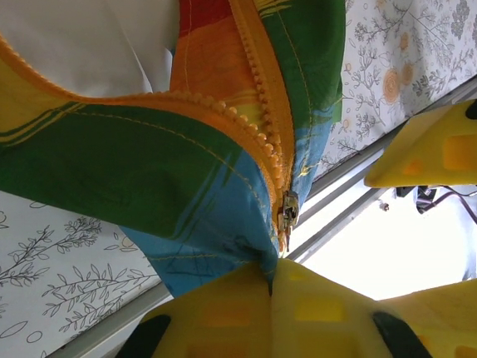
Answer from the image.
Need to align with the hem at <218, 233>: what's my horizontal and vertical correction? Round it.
left by 0.01 metres, up by 0.02 metres
